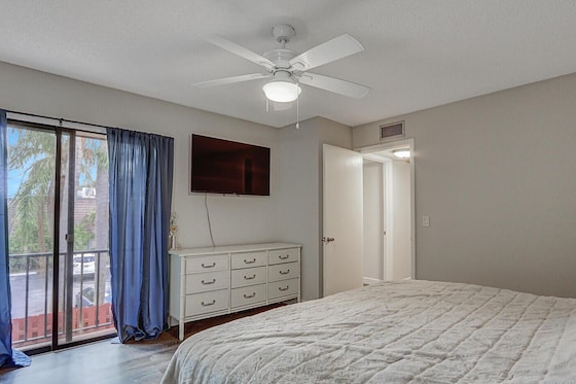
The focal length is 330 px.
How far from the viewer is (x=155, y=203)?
340 cm

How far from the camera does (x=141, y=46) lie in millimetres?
2447

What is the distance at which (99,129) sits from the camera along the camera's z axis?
10.5 ft

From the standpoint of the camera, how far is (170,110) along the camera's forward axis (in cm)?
371

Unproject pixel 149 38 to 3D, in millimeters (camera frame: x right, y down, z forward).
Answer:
(-958, -1062, 2330)

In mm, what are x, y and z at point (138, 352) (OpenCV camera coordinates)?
(-1336, 1438, 2916)

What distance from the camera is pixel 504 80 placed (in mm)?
2951

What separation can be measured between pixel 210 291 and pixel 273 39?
244 centimetres

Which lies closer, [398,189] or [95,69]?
[95,69]

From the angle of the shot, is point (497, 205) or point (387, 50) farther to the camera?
point (497, 205)

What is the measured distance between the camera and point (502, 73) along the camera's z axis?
2.80 metres

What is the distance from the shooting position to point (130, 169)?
327 centimetres

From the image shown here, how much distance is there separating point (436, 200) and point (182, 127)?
9.76 feet

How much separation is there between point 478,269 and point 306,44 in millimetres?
2699

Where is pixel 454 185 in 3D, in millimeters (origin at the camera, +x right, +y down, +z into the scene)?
(1779, -64, 3462)

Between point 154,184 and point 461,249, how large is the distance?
10.7ft

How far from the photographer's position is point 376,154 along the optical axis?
5.06 metres

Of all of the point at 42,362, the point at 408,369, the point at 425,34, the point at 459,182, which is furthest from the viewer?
the point at 459,182

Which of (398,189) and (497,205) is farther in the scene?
(398,189)

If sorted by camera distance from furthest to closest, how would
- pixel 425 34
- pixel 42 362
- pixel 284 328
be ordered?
pixel 42 362
pixel 425 34
pixel 284 328

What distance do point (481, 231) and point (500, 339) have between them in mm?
2114

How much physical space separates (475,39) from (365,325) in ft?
6.78

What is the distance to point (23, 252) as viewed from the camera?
9.53ft
